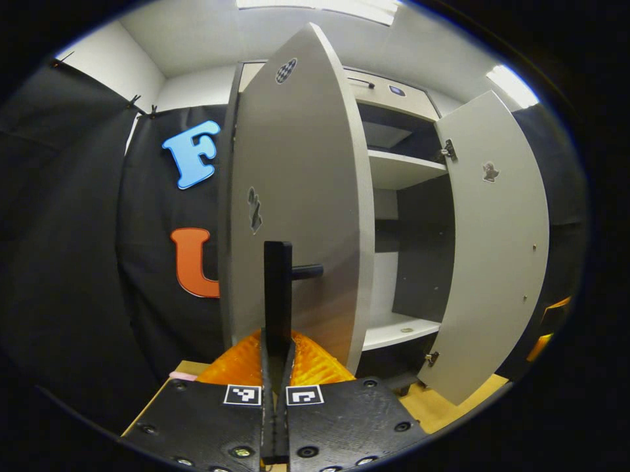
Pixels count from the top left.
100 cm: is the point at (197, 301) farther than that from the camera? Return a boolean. False
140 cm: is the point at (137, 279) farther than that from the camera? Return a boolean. False
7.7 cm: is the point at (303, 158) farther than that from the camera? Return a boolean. True
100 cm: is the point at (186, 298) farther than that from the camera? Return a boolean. False
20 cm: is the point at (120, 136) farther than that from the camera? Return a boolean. True
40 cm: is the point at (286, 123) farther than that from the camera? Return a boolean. False
